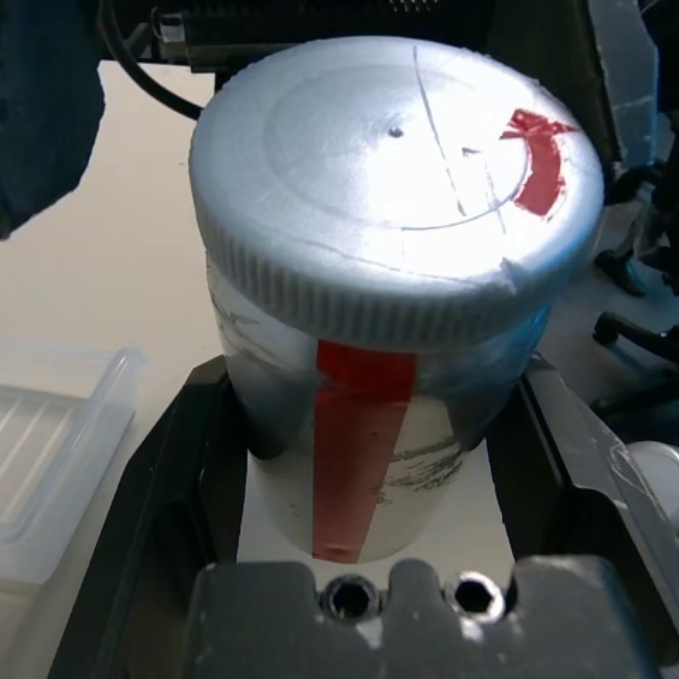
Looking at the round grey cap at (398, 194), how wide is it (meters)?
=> 0.050
